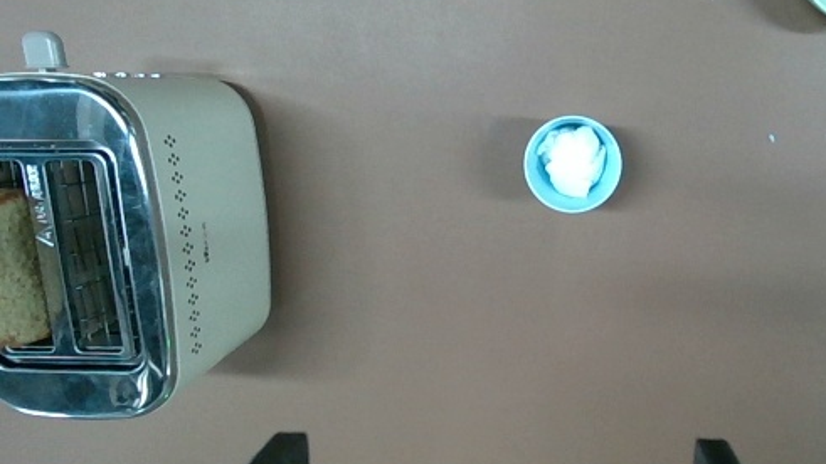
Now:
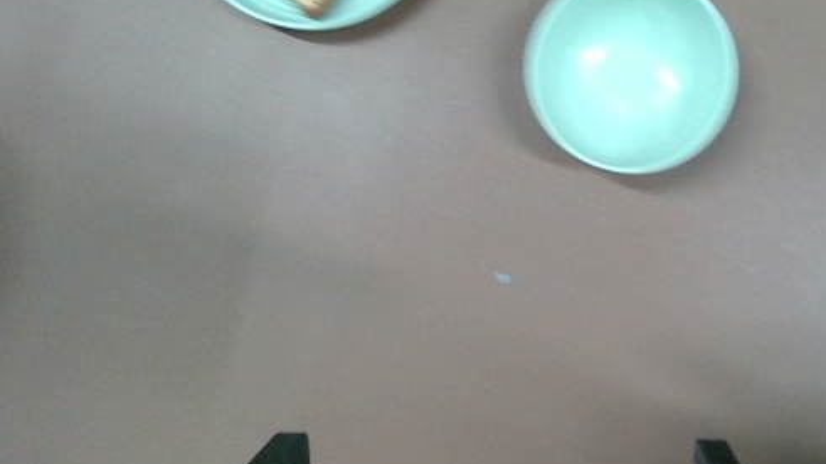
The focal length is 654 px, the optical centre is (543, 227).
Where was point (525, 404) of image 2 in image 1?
[806, 232]
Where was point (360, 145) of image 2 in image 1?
[634, 52]
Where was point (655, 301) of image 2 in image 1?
out of view
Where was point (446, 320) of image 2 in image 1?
[731, 180]
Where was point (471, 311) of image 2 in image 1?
[751, 169]
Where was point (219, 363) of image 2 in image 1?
[552, 255]
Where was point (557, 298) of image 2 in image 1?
[820, 142]
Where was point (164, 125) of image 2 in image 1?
[463, 73]
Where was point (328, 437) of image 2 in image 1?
[652, 292]
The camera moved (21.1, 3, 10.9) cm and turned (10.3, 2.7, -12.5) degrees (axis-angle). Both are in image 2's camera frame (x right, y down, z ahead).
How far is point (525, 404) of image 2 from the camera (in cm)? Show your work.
Match in image 1: (806, 232)
Lens distortion: small
Corrected for the turn = (806, 232) rotated by (-10.3, -2.7, 12.5) degrees = (757, 403)
Parallax in x = 757 - 525 = 232 px
Pixels from centre = 757 - 543 = 214 px
Depth = (focal length * move right - pixels from centre * move ahead) / parallax = (654 * 21.1 - 214 * 10.9) / 232 = (13799.4 - 2332.6) / 232 = 11466.8 / 232 = 49.4 cm
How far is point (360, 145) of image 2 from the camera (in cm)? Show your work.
Match in image 1: (634, 52)
Lens distortion: small
Corrected for the turn = (634, 52) rotated by (-10.3, -2.7, 12.5) degrees = (623, 193)
Parallax in x = 623 - 360 = 263 px
Pixels from centre = 623 - 543 = 80 px
Depth = (focal length * move right - pixels from centre * move ahead) / parallax = (654 * 21.1 - 80 * 10.9) / 263 = (13799.4 - 872) / 263 = 12927.4 / 263 = 49.2 cm
